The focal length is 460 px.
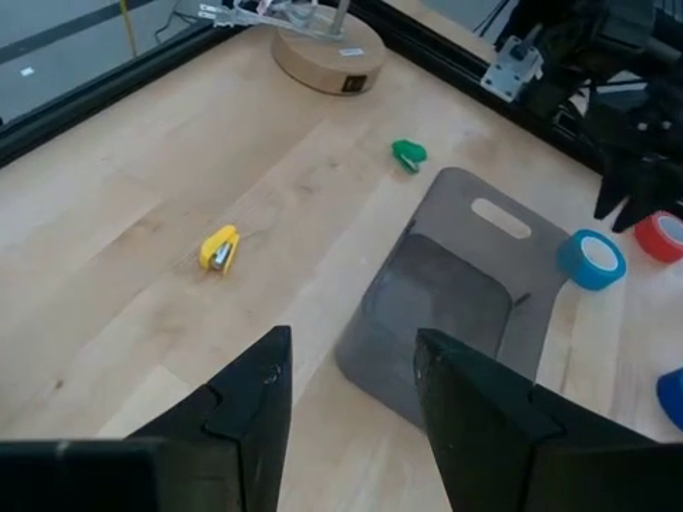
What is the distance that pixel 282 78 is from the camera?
0.536 metres

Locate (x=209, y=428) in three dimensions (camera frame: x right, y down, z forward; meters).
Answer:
(-0.018, 0.023, 0.060)

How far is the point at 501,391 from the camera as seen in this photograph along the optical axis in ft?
0.242

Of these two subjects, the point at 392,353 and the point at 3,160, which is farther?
the point at 3,160

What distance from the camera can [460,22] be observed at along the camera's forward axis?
77.2 cm

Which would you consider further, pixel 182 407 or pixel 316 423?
pixel 316 423

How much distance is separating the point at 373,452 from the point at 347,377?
0.056 metres

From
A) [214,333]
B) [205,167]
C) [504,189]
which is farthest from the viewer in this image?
[504,189]

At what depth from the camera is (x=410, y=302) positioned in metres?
0.413

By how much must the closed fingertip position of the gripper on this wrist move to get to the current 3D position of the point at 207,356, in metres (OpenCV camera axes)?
(-0.099, 0.052, 0.214)

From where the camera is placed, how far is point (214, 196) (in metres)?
0.407

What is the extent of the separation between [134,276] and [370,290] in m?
0.179

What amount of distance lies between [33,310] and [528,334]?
37.6 centimetres

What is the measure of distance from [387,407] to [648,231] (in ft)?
1.364

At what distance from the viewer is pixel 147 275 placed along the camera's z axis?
0.343 meters

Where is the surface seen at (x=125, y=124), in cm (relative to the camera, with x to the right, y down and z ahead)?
(-20.3, -12.4, 42.0)

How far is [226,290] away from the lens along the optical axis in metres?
0.358

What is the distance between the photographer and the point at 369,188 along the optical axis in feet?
1.567

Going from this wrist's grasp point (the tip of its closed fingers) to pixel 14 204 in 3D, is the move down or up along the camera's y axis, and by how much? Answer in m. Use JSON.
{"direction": "up", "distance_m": 0.061}

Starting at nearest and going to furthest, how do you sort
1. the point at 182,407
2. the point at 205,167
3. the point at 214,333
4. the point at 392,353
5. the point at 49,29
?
the point at 182,407 → the point at 392,353 → the point at 214,333 → the point at 205,167 → the point at 49,29

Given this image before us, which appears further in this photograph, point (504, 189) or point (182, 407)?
point (504, 189)

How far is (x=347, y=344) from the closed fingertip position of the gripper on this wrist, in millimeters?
226

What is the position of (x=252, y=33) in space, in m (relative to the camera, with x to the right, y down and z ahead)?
(-0.112, -0.278, 0.569)

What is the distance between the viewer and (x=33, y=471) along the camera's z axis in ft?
0.112

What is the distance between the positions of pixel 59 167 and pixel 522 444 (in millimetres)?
417

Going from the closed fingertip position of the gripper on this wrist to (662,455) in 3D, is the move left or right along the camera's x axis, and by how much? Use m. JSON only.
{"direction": "right", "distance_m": 0.026}

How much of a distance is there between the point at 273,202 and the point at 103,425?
233 millimetres
